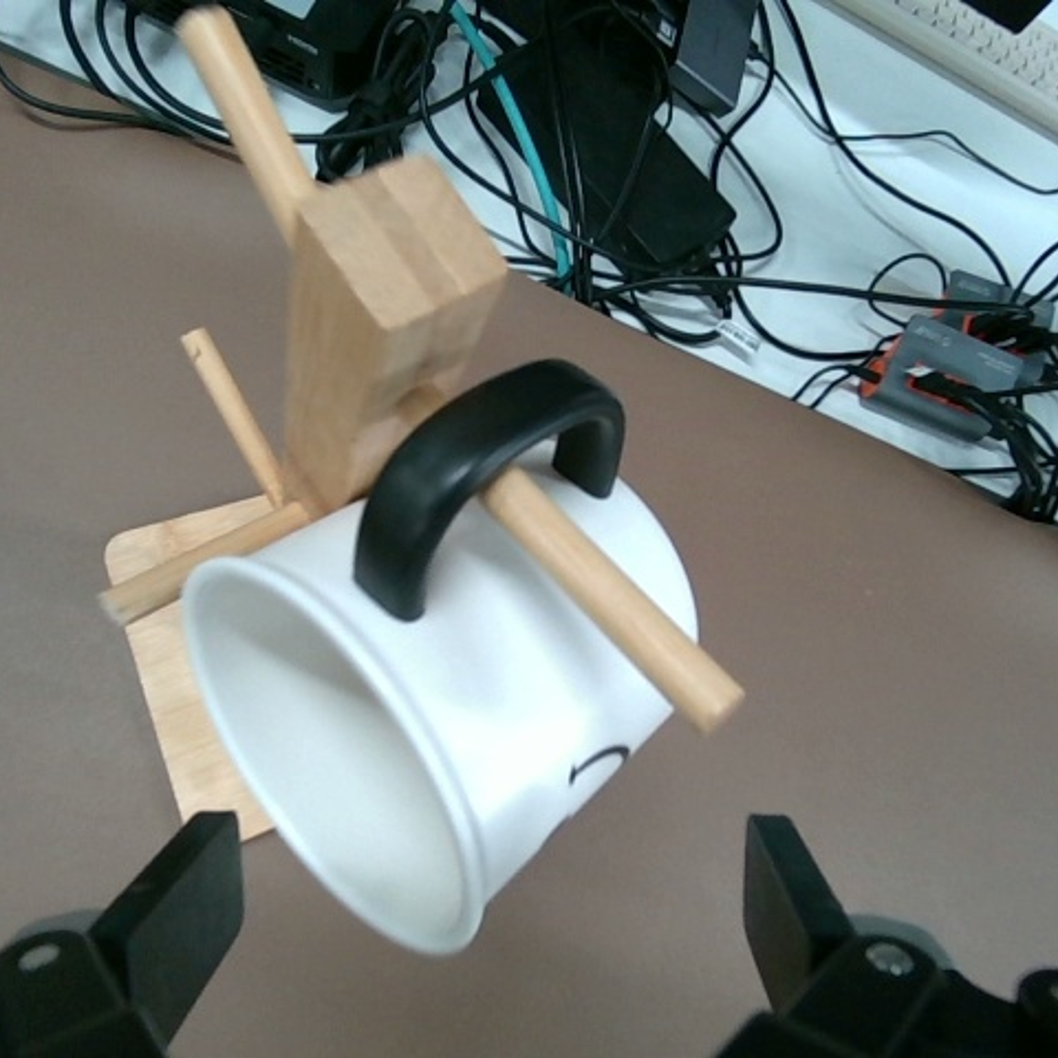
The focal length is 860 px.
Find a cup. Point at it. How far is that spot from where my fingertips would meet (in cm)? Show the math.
Where the fingertips would meet: pixel (493, 861), depth ~ 16.4 cm
Cup: pixel (395, 783), depth ~ 21.6 cm
Ahead = object depth - fingertip depth = 21.6 - 16.4 = 5.2 cm
Right of the fingertips ~ -2.8 cm
Down from the fingertips ~ 0.0 cm
Total distance = sqrt(ahead**2 + right**2 + down**2) = sqrt(5.2**2 + (-2.8)**2 + 0.0**2) = 5.9 cm
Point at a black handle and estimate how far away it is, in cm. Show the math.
Location: (503, 417)
Opposite edges: (355, 560), (611, 395)
Size in pixels = sqrt((611 - 355)**2 + (560 - 395)**2) = 305 px
True size ~ 5.7 cm
Depth = focal length * true size / size in pixels = 860 * 5.7 / 305 = 16.1 cm
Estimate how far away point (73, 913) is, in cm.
37.3
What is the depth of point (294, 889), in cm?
40.7
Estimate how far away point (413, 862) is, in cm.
20.0
